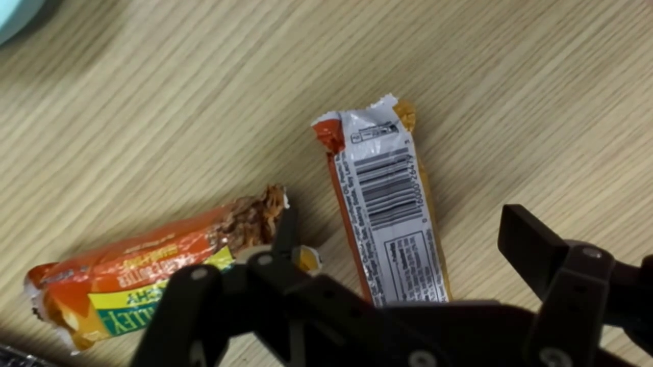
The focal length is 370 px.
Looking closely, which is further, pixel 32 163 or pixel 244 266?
pixel 32 163

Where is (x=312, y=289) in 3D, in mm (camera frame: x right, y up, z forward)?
(-4, -27, 92)

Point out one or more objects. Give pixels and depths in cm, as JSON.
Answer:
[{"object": "barcoded bar", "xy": [388, 204], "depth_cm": 16.1}]

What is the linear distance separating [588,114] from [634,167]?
0.037 meters

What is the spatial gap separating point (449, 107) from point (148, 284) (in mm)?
161

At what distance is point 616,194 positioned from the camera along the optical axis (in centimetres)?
18.9

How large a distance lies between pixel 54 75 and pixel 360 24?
0.144 m

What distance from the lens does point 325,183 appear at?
18.5cm

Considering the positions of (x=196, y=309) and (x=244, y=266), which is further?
(x=244, y=266)

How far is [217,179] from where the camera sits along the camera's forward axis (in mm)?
184

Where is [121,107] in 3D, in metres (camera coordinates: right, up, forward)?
(-0.099, 0.034, 0.176)

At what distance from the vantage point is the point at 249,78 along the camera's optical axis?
0.575 ft

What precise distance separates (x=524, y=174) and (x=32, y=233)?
0.813ft

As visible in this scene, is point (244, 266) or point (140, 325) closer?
point (244, 266)

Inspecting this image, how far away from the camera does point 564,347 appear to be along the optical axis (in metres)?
0.070

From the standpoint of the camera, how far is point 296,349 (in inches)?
3.78

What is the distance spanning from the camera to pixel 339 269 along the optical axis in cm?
19.4

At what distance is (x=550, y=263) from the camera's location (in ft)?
0.398
